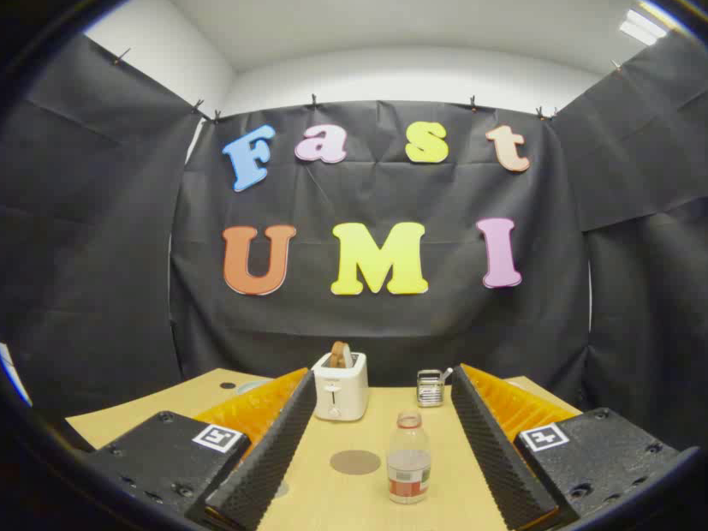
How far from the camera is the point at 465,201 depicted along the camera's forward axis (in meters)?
1.037

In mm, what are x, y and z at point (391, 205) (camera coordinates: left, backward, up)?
(-147, -1089, 272)

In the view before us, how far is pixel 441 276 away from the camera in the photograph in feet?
3.228

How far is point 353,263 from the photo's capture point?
1.052 metres

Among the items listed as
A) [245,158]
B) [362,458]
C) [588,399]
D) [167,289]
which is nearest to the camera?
[362,458]

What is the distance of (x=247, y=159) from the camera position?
4.183ft

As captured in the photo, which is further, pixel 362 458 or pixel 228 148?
pixel 228 148

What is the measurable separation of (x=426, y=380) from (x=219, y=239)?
108.4cm

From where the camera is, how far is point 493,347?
904mm

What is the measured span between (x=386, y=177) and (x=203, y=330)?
110.5 centimetres

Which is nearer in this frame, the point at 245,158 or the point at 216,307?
the point at 216,307

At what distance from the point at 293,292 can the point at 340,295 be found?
18.6 cm

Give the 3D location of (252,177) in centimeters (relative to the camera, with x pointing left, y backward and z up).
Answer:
(50.3, -124.1, 48.0)

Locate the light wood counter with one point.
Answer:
(342, 508)

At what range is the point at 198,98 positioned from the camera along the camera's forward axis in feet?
4.506

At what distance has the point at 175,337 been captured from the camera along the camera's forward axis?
109.6 centimetres

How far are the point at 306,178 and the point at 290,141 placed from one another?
295 millimetres

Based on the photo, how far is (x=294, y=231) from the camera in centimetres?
112.3
